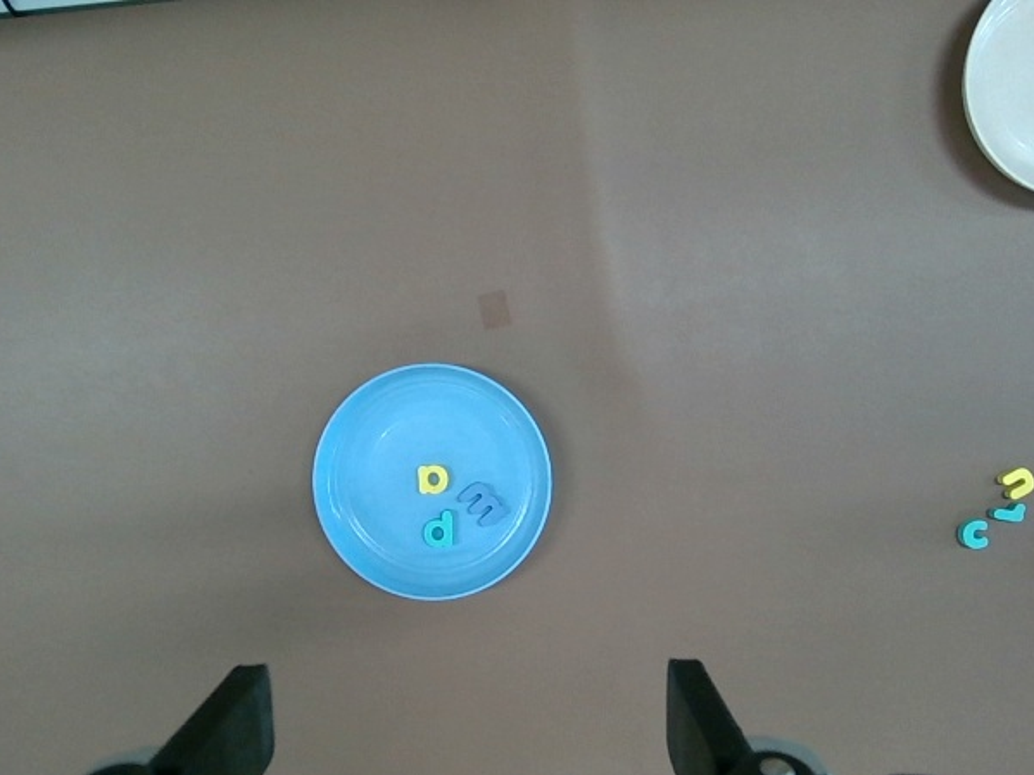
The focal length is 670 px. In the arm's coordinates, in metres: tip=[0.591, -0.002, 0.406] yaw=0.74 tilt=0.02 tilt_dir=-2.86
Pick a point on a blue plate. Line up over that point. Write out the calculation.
Blue plate: pixel (373, 520)
Where the gripper would land: (509, 456)
Gap right in the image: about -0.117 m
Gap up in the image: about -0.053 m
Image right, in the arm's axes = (cos(yaw), sin(yaw)) = (cos(0.74), sin(0.74)) = (0.738, 0.674)
Image up, in the arm's axes = (-sin(yaw), cos(yaw)) = (-0.674, 0.738)
Move = gap right * image right + gap up * image up = -0.117 * (0.738, 0.674) + (-0.053) * (-0.674, 0.738) = (-0.051, -0.118) m
Goal = tip + move = (0.591, -0.002) + (-0.051, -0.118) = (0.540, -0.120) m
Length of the move = sqrt((-0.051)^2 + (-0.118)^2) = 0.129 m
Lined up to begin with (within 0.02 m)? 0.129 >= 0.02, so no
